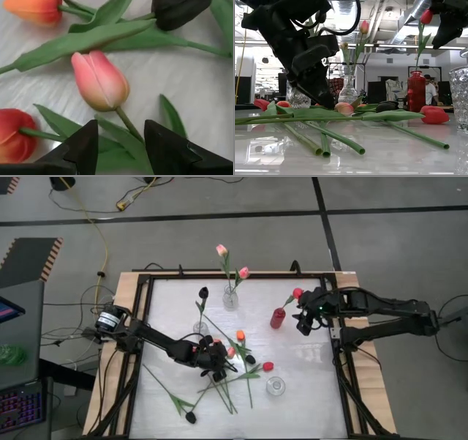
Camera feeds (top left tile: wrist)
Would you say the end effector should go up or down, in its camera view, to point directly at the pink tulip at pixel (99,79)? up
Lateral offset direction of the pink tulip at pixel (99,79) relative to the TCP: left or right? left
